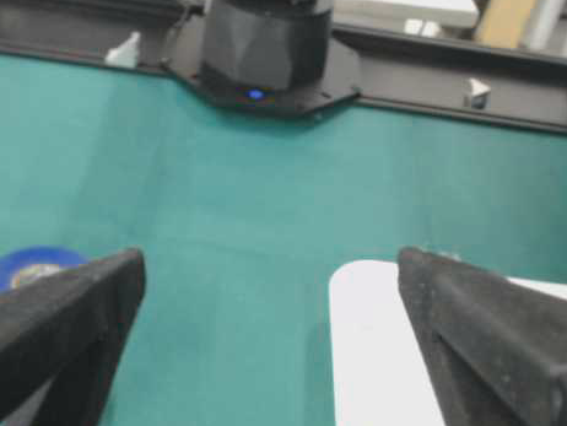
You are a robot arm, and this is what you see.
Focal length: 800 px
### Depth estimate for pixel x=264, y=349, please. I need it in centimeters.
around 51.8 centimeters

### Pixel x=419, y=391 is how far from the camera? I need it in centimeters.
around 51.0 centimeters

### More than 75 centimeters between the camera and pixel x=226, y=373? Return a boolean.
false

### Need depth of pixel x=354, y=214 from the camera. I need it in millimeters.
around 655 millimeters

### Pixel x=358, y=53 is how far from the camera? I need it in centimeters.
around 91.0 centimeters

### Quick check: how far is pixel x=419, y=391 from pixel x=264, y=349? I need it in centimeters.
around 10.3 centimeters

